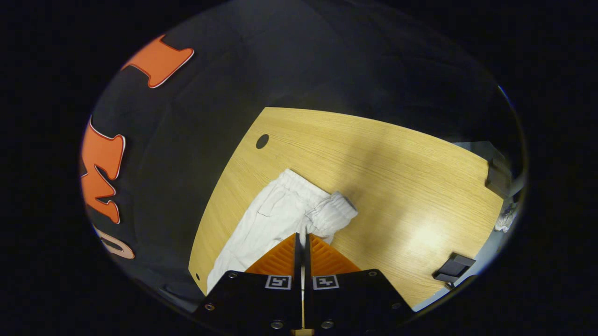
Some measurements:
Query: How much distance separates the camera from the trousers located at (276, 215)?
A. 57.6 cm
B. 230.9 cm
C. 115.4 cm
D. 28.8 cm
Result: D
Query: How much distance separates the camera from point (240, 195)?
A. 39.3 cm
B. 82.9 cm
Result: A
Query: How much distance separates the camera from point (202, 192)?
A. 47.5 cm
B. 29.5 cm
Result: A
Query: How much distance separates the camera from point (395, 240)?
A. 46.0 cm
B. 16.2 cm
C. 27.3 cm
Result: B
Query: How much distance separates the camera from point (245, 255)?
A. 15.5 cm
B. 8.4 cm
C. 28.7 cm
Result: C
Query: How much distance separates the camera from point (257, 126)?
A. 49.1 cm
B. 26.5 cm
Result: A
